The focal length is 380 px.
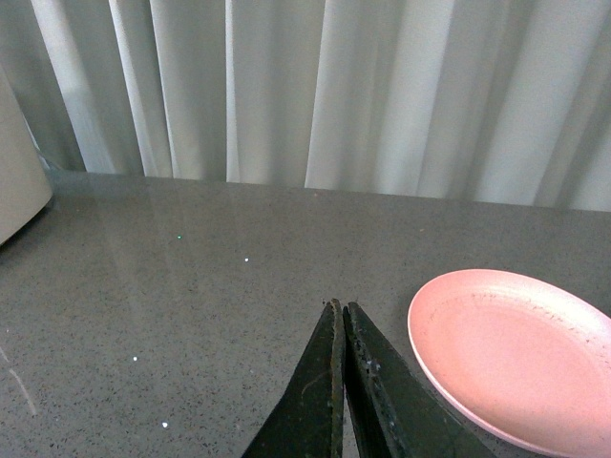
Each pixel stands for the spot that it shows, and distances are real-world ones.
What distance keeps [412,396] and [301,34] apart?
63.4cm

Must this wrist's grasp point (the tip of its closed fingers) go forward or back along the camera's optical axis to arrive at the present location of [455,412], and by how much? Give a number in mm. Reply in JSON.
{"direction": "forward", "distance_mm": 231}

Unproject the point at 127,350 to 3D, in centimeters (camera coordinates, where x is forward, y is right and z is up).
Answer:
(39.2, -18.4, -12.0)

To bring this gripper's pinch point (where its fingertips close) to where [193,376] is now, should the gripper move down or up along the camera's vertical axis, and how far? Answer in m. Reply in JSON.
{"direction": "down", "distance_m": 0.115}

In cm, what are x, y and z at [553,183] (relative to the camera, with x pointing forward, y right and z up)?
(67.6, 44.4, 9.1)

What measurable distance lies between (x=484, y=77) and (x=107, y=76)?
644 millimetres

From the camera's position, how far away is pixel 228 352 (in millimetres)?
391

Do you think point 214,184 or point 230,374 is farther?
point 214,184

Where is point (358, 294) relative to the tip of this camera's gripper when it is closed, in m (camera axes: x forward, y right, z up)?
(0.368, 0.057, -0.052)

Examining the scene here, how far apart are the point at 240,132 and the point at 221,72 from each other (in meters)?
0.105

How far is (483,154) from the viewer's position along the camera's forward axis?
0.671m

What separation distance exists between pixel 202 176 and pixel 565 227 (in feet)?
2.154

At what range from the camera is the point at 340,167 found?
706 millimetres

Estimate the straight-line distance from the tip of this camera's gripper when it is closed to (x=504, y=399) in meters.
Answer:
0.323

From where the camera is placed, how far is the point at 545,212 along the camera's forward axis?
2.184ft

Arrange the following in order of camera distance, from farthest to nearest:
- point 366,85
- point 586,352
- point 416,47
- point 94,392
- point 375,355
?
1. point 366,85
2. point 416,47
3. point 586,352
4. point 94,392
5. point 375,355

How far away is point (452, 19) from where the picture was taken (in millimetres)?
531

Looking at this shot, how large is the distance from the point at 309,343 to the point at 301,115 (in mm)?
633

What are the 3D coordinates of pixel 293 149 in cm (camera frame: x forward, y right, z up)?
(71.0, -2.1, 15.9)

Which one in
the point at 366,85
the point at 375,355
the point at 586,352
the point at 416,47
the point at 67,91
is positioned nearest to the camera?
the point at 375,355

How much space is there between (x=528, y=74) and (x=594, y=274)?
311mm

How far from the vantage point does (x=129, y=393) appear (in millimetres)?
349

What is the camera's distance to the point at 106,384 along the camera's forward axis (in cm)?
35.8

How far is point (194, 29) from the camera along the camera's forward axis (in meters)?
0.601

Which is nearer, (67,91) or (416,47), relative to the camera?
(416,47)

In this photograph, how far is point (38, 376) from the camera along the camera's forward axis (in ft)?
1.194
